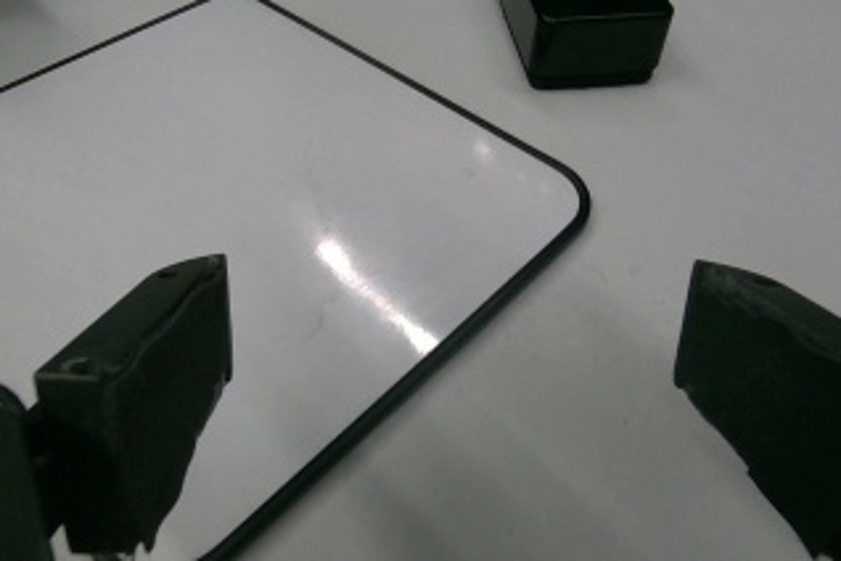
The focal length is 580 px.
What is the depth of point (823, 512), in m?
0.068
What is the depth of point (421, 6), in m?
0.261
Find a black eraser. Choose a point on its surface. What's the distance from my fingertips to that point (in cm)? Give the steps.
Where the fingertips would meet: at (441, 276), depth ≈ 11.2 cm
Black eraser: at (585, 3), depth ≈ 20.4 cm
Forward = object depth - fingertip depth = 20.4 - 11.2 = 9.2 cm
Right of the fingertips ≈ 5.9 cm
Down from the fingertips ≈ -9.2 cm
Total distance = sqrt(forward^2 + right^2 + down^2) = sqrt(9.2^2 + 5.9^2 + (-9.2)^2) = 14.3 cm
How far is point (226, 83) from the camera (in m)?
0.225
